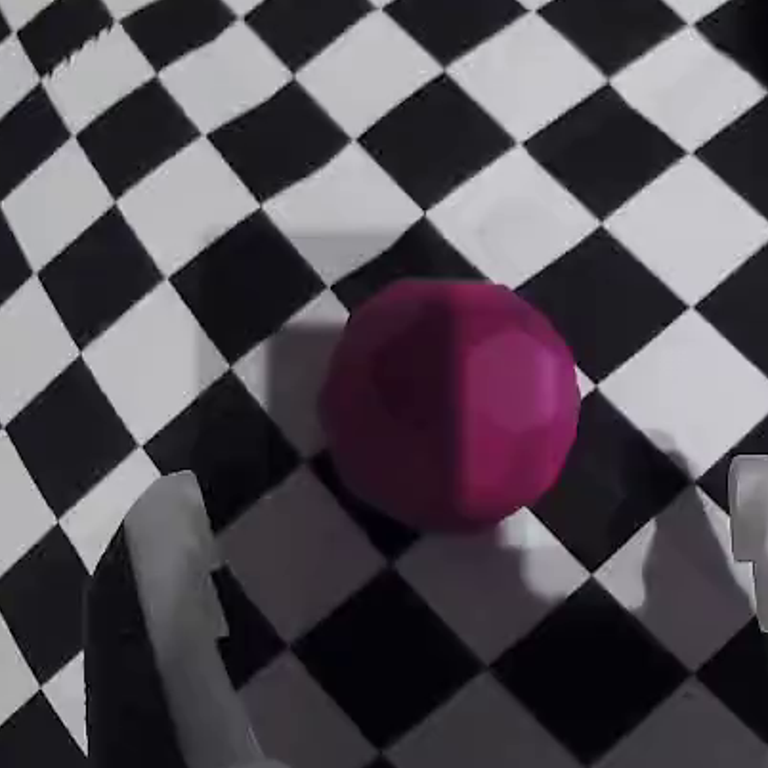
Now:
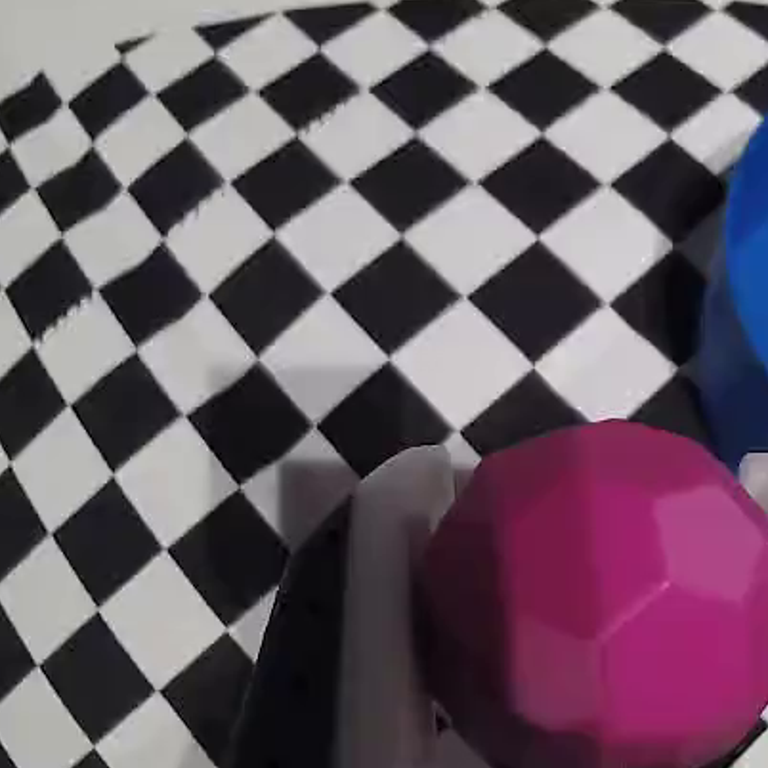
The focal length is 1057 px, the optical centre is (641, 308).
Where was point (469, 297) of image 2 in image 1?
[537, 11]
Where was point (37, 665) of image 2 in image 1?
[2, 431]
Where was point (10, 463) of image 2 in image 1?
[0, 203]
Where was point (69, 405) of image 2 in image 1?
[75, 138]
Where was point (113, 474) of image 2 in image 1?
[115, 201]
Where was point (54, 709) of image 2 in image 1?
[16, 483]
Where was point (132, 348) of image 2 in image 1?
[152, 73]
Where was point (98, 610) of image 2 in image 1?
[80, 359]
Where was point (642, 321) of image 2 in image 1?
[730, 43]
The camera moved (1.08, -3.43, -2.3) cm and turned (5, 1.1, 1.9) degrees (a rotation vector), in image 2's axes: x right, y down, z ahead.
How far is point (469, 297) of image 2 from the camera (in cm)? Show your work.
In image 1: (537, 11)
Lens distortion: too large to triangulate
Estimated depth ≈ 20.9 cm
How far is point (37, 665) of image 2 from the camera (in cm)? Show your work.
In image 1: (2, 431)
Lens distortion: too large to triangulate
Estimated depth ≈ 16.1 cm
